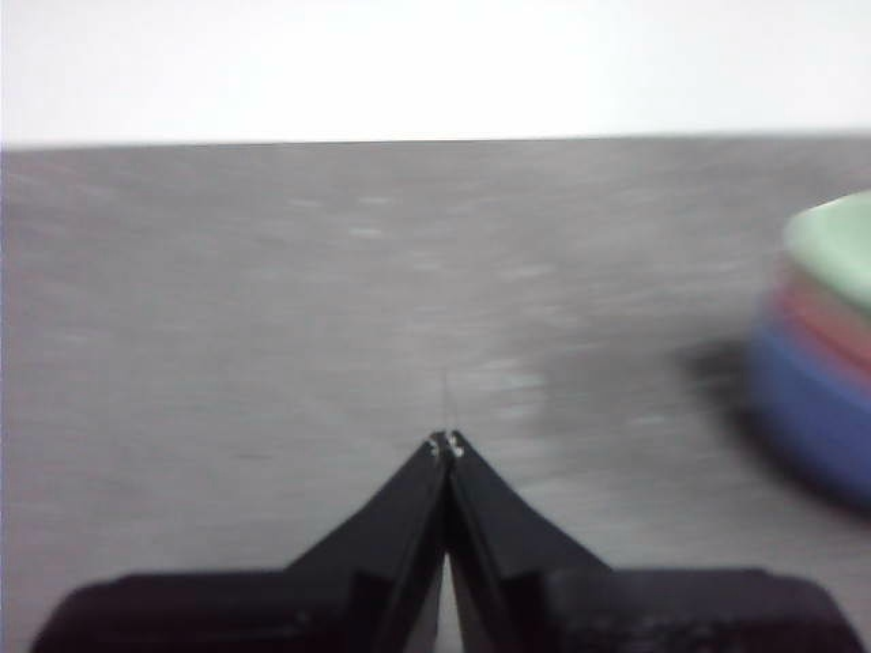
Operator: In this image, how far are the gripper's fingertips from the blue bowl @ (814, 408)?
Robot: Approx. 8.0 inches
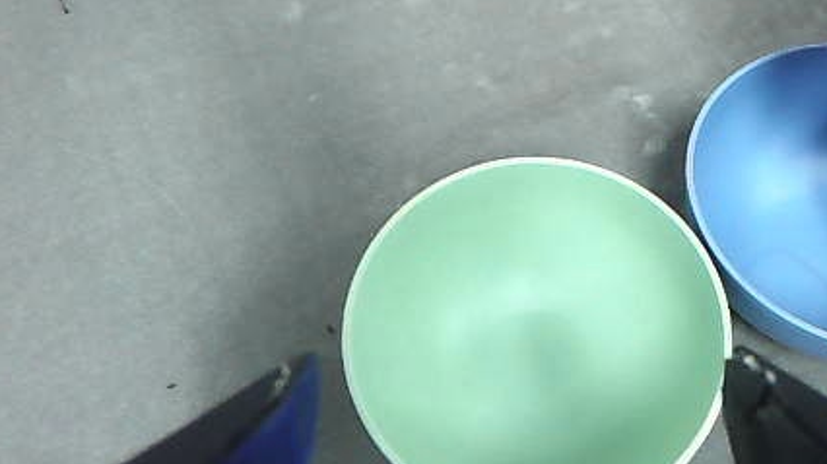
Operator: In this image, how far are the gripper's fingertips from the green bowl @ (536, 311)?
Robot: Approx. 11.0 inches
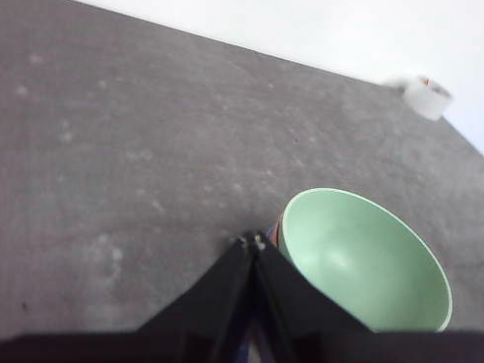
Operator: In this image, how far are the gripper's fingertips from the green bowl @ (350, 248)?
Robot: Approx. 13.0 inches
